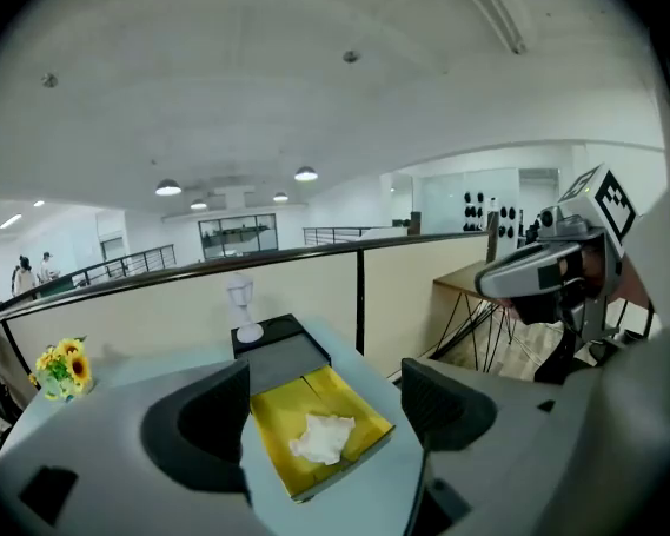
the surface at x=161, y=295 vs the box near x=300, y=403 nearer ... the box near x=300, y=403
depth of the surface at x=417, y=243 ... 38.3 inches
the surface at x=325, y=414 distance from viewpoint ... 11.8 inches
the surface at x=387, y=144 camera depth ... 121.5 inches
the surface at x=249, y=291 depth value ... 16.6 inches
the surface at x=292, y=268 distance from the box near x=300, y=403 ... 17.6 inches
